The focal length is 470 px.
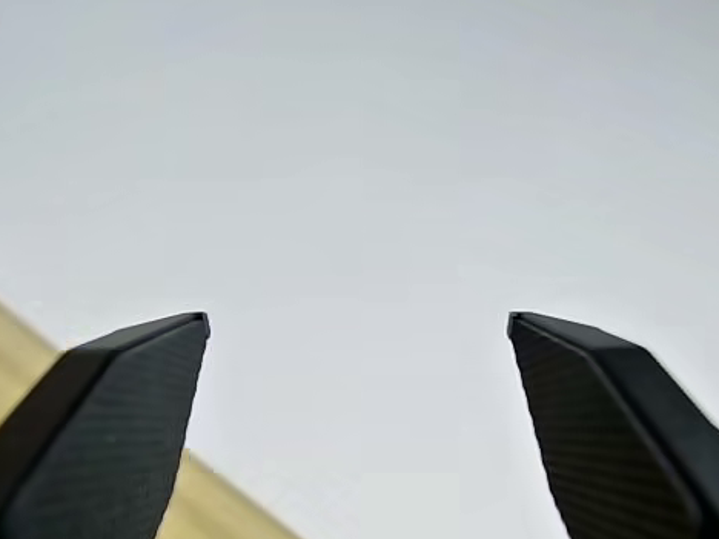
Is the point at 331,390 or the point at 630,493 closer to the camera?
the point at 630,493

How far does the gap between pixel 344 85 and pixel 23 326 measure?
647mm

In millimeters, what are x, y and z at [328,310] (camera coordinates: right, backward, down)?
(-46, -686, 62)

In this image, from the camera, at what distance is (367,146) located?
69.0cm

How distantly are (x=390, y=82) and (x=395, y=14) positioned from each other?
0.10 meters

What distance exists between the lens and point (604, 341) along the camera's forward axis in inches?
2.91

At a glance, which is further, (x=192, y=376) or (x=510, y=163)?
(x=510, y=163)

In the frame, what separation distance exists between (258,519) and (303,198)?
18.26 inches

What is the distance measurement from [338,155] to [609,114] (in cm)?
37.4

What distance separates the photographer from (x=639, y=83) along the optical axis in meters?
0.63

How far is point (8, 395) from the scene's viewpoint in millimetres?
552

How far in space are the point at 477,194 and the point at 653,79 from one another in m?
0.27

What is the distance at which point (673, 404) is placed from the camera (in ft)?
0.20

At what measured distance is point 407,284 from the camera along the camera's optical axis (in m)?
0.67

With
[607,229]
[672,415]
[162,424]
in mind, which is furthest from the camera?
[607,229]

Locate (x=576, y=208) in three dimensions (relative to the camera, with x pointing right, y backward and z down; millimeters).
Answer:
(293, -631, -83)

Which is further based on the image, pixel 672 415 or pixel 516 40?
pixel 516 40

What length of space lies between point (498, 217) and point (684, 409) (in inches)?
24.17

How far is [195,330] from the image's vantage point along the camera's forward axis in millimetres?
95

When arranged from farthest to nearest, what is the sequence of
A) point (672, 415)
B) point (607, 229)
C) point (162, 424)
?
point (607, 229) > point (162, 424) > point (672, 415)

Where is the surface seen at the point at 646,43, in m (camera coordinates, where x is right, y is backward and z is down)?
(0.384, -0.632, -0.302)

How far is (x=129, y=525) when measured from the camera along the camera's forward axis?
0.07 metres

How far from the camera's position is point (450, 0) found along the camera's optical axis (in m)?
0.68
